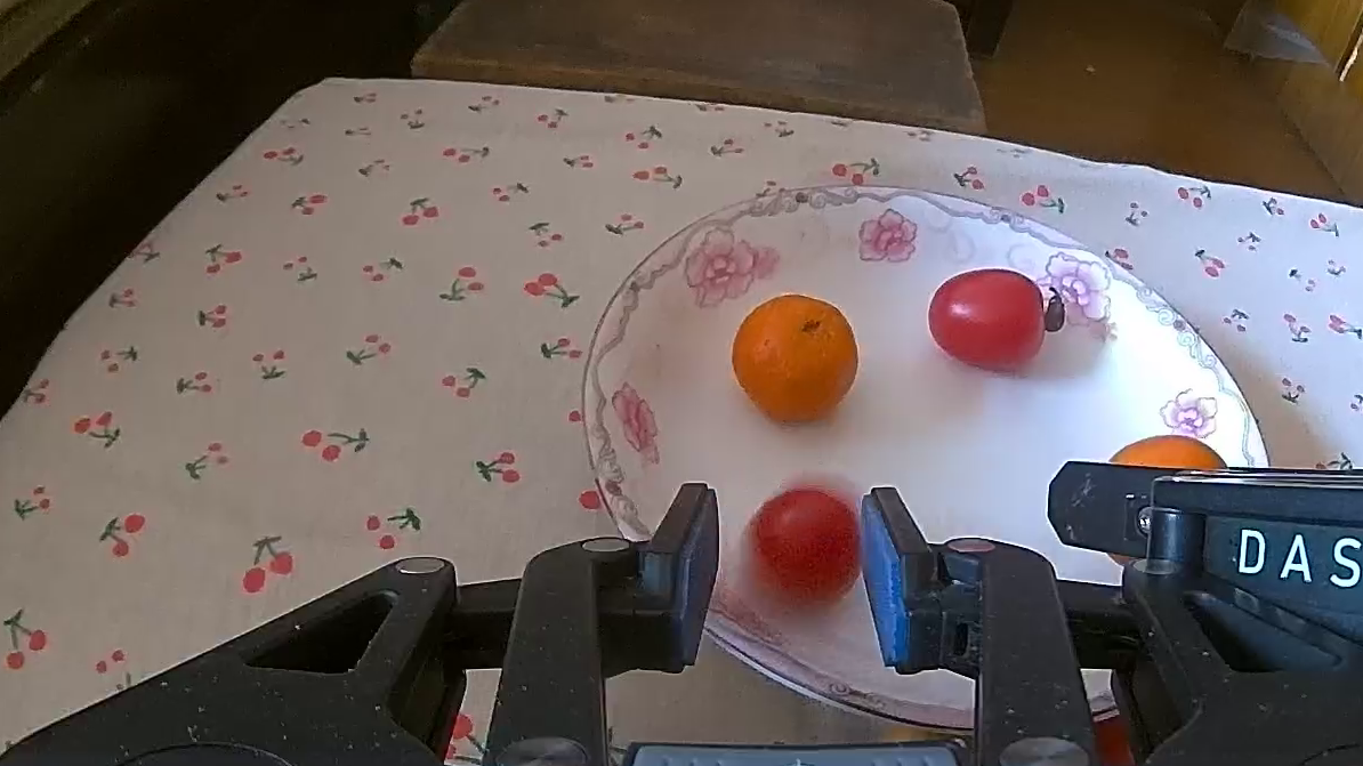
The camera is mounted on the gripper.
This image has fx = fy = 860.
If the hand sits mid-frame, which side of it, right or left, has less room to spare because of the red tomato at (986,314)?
right
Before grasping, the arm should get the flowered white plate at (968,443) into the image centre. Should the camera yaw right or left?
right
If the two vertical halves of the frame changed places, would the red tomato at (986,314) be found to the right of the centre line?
no
